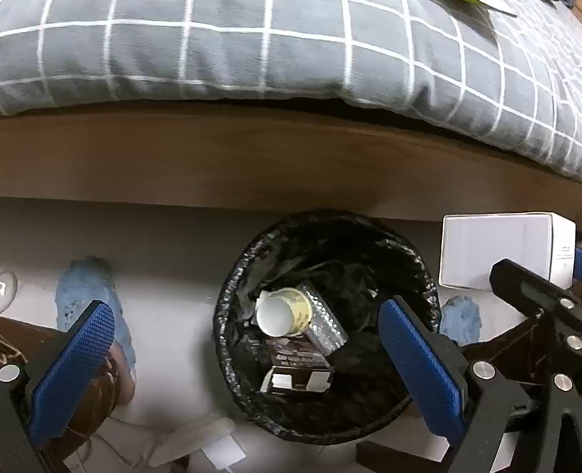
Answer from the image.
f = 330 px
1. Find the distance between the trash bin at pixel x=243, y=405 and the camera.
About 313 millimetres.
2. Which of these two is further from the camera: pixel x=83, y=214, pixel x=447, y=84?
The farther one is pixel x=83, y=214.
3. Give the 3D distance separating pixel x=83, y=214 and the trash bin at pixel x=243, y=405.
Around 510 millimetres.
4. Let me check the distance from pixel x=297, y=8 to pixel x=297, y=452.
Straight line: 655 millimetres.
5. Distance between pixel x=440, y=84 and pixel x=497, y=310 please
The distance is about 764 millimetres.
